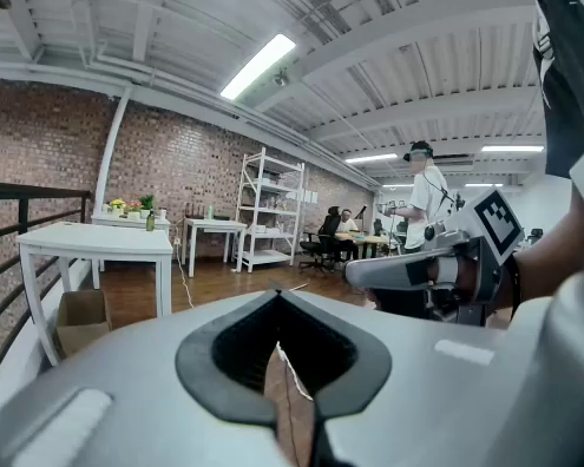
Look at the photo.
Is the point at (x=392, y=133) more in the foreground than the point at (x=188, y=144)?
No
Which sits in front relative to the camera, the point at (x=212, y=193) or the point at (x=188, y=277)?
The point at (x=188, y=277)
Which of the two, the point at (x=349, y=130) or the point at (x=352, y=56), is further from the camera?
The point at (x=349, y=130)
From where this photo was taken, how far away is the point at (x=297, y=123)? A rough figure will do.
Around 10 ft
